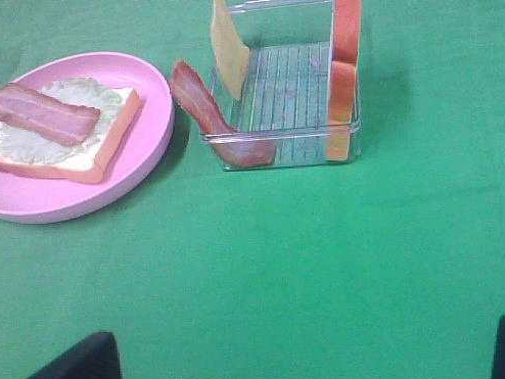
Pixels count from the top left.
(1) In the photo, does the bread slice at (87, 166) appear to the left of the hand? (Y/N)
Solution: Y
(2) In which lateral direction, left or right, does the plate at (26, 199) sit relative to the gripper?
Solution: Confirmed: left.
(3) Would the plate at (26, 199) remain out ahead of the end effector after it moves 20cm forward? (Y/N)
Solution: Y
